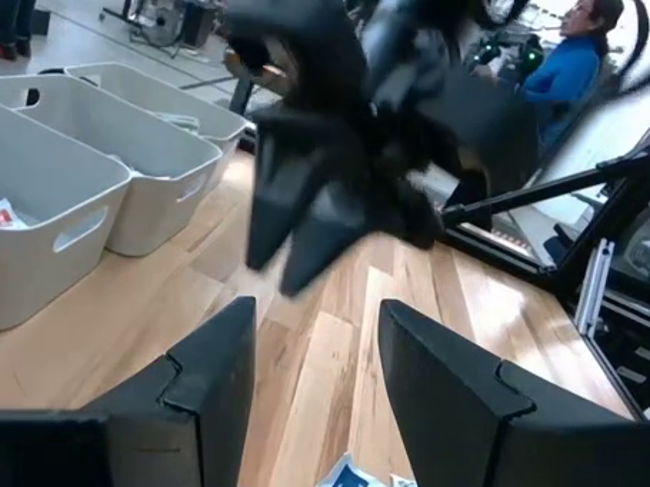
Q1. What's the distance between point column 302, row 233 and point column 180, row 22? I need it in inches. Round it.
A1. Roughly 175 inches in a straight line.

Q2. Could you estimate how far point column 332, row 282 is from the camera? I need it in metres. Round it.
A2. The depth is 0.50 metres.

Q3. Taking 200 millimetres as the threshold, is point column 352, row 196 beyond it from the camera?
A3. Yes.

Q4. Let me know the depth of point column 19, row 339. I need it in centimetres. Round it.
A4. Its depth is about 26 centimetres.

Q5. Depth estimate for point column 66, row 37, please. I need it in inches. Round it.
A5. It's about 135 inches away.

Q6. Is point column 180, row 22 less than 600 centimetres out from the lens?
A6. Yes.

